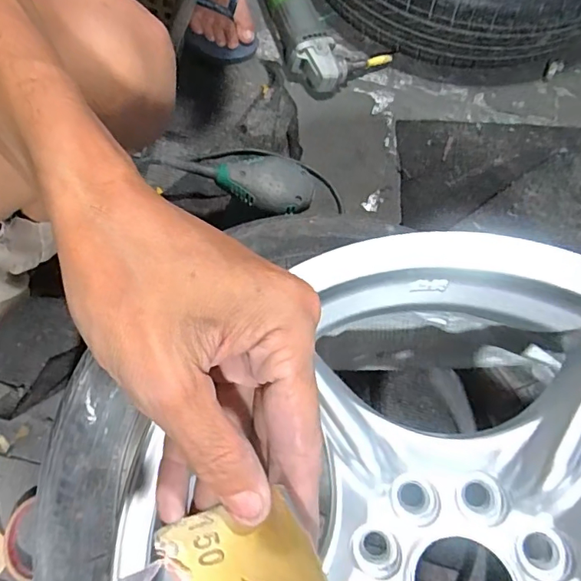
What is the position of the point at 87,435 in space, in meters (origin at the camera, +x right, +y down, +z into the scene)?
(-0.187, 0.129, 0.450)

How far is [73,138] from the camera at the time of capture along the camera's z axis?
16.6cm

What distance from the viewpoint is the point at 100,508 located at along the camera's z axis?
1.477 feet

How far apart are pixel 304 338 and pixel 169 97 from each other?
0.665 feet

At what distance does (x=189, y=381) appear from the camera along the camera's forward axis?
0.161 m

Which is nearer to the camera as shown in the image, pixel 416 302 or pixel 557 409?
pixel 557 409

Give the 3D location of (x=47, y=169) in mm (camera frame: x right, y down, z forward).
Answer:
(-86, -43, 159)

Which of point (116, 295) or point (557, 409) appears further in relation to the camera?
point (557, 409)

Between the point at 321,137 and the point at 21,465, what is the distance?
596 mm

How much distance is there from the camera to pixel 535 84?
2.528 feet

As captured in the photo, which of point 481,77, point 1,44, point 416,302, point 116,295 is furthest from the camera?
point 481,77

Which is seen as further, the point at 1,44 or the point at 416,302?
the point at 416,302

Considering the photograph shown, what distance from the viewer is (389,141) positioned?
0.731 metres

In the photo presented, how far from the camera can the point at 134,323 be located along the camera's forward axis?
15.4 centimetres

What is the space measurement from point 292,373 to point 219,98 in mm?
651

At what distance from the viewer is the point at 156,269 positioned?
6.08 inches

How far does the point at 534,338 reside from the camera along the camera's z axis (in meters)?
0.409

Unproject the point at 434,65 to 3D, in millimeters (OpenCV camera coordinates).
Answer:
(222, -353, 755)

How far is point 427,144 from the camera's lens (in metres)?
0.729

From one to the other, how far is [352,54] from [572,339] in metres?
0.564

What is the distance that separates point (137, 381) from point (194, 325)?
0.082ft

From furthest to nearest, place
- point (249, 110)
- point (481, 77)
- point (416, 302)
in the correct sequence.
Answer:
1. point (481, 77)
2. point (249, 110)
3. point (416, 302)

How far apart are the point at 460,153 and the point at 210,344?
66.2cm
